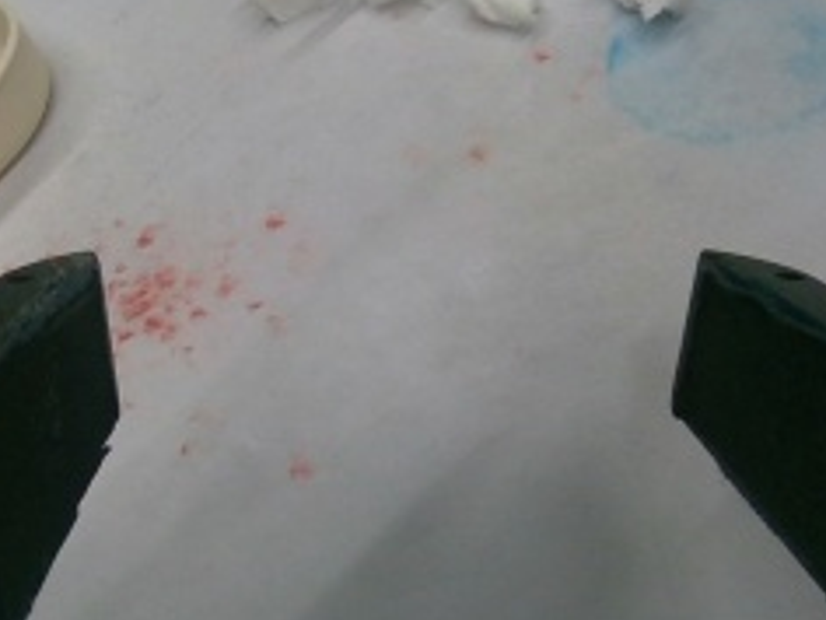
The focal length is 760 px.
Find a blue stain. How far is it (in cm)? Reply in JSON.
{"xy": [729, 75], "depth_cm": 15.0}
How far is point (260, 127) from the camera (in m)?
0.18
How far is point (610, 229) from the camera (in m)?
0.14
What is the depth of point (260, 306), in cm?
15.7
